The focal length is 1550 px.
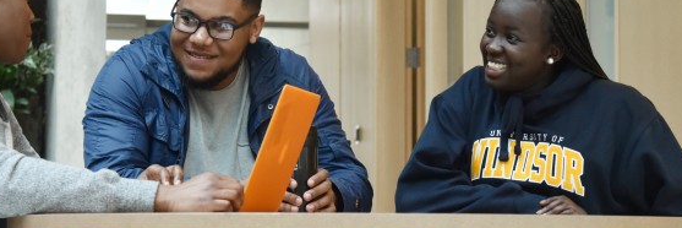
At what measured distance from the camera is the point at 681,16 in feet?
12.7

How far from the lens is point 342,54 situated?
7302mm

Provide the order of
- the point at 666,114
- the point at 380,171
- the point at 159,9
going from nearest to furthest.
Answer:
the point at 666,114
the point at 380,171
the point at 159,9

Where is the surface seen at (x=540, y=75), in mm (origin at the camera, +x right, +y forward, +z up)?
(341, 2645, 66)

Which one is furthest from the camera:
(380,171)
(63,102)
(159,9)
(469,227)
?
(159,9)

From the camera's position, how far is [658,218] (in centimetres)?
206

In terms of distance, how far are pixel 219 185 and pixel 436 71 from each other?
156 inches

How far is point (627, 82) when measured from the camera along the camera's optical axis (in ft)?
13.9

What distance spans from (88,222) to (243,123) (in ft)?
2.59

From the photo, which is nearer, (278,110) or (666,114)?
(278,110)

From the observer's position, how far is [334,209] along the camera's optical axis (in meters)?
2.53

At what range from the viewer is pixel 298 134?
2.26 meters

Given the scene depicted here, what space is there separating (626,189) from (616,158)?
0.05 meters

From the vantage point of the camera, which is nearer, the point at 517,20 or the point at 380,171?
the point at 517,20

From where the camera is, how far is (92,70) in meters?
5.43

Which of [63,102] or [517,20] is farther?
[63,102]

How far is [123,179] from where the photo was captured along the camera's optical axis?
213 cm

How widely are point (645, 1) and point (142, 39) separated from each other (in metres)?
1.76

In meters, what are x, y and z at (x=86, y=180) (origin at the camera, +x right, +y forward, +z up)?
(-0.34, 2.07, -0.09)

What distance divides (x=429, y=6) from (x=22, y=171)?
4.12 metres

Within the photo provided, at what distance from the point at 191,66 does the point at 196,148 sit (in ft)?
0.48

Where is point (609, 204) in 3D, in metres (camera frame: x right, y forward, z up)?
(0.44, 2.53, -0.15)

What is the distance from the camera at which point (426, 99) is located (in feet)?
20.5
